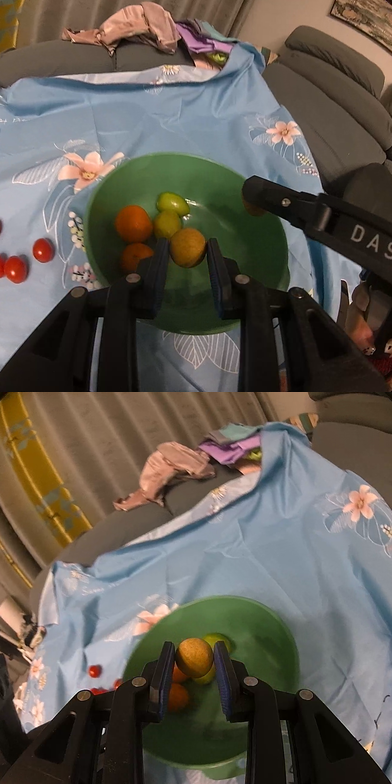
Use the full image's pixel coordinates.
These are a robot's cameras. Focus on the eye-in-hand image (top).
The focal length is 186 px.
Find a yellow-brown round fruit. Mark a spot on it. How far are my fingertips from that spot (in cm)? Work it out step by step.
Where the fingertips would meet: at (189, 245), depth ~ 13.1 cm
Yellow-brown round fruit: at (187, 251), depth ~ 11.4 cm
Ahead = object depth - fingertip depth = 11.4 - 13.1 = -1.7 cm
Right of the fingertips ~ -0.1 cm
Down from the fingertips ~ 0.0 cm
Distance = sqrt(ahead**2 + right**2 + down**2) = sqrt((-1.7)**2 + (-0.1)**2 + 0.0**2) = 1.7 cm
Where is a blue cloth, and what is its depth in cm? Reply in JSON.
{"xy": [159, 120], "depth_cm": 39.8}
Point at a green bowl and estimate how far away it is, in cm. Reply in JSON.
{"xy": [249, 250], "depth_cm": 22.7}
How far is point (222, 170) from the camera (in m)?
0.24
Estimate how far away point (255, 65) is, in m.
0.54
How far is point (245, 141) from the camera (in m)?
0.49
